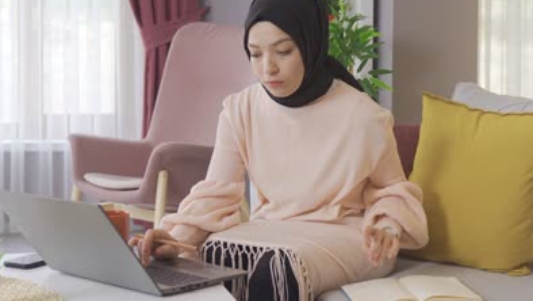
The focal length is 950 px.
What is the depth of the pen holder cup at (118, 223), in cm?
201.7
